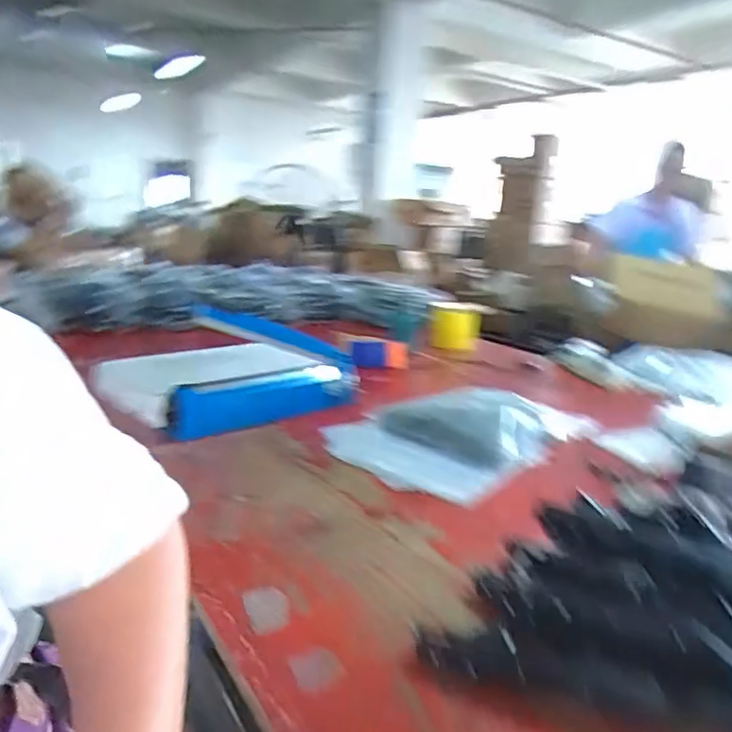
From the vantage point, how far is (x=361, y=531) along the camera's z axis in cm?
75.1

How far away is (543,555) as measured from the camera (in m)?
0.66

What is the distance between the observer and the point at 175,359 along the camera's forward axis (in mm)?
1369

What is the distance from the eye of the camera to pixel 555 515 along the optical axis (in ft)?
2.17

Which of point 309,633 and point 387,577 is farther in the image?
point 387,577

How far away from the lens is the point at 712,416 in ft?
4.01

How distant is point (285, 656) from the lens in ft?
1.73

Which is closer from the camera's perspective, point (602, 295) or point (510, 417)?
point (510, 417)

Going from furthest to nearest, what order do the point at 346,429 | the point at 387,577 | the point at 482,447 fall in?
the point at 346,429
the point at 482,447
the point at 387,577

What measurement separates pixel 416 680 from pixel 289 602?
0.16 metres

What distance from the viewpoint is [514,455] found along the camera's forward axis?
96.8 cm

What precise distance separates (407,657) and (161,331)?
151.7 cm

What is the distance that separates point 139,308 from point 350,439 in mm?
1099

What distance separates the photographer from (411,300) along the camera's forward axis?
1987 mm

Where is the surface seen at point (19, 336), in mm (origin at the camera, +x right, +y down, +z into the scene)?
(-154, -13, 264)

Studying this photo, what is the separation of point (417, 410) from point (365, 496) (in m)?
0.32

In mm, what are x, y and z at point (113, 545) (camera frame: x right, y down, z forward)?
(-135, 96, 317)

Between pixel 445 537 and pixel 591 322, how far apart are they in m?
2.10

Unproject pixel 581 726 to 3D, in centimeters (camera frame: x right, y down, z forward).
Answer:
(17.1, 28.6, 47.0)

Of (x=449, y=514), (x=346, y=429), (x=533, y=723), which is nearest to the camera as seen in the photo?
(x=533, y=723)

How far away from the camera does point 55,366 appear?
0.928 ft

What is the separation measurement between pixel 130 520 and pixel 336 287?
1905 mm

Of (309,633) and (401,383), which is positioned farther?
(401,383)
